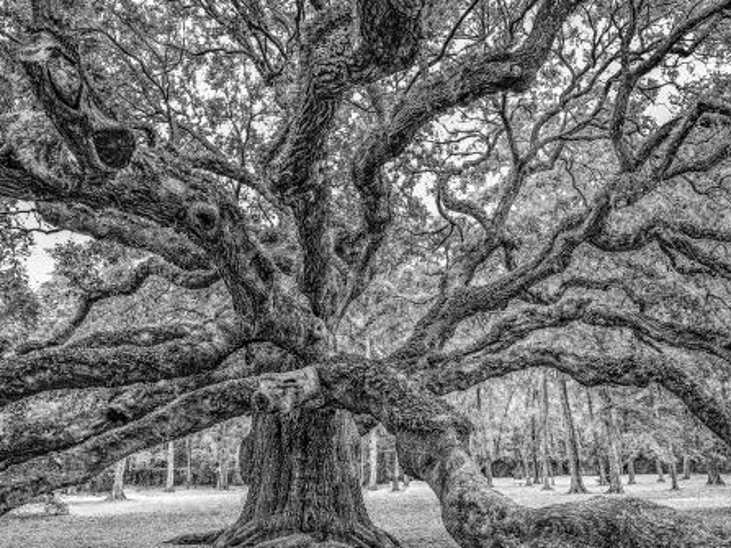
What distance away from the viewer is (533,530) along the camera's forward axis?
4297 millimetres

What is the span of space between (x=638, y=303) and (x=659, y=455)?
1176 inches

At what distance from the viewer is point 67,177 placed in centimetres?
501

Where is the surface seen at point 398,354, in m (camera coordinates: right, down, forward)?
(0.49, 1.24, 9.12)

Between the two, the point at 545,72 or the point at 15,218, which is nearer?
the point at 15,218

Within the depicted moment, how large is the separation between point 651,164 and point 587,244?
1824 millimetres

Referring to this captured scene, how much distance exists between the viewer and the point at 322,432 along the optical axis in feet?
29.4

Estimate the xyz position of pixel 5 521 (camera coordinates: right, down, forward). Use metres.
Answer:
(-9.62, 6.61, 14.86)

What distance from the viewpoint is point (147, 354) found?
634cm

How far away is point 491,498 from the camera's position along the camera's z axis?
474 cm

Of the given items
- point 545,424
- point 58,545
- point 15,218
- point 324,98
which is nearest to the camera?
point 324,98

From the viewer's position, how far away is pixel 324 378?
21.4 feet

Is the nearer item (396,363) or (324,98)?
(324,98)

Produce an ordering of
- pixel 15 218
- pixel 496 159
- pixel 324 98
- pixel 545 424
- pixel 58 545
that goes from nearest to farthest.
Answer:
pixel 324 98
pixel 15 218
pixel 58 545
pixel 496 159
pixel 545 424

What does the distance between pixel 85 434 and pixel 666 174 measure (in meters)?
8.99

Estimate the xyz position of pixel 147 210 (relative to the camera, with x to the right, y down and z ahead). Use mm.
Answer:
(-2192, -643, 5784)

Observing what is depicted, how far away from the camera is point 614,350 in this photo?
13134mm

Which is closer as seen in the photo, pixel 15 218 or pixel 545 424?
pixel 15 218

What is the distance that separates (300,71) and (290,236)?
225 inches

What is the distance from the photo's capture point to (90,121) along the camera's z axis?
4078mm

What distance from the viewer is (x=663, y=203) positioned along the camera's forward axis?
13.3 m

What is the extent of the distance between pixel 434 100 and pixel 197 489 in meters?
42.0

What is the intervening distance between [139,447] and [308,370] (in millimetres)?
2077
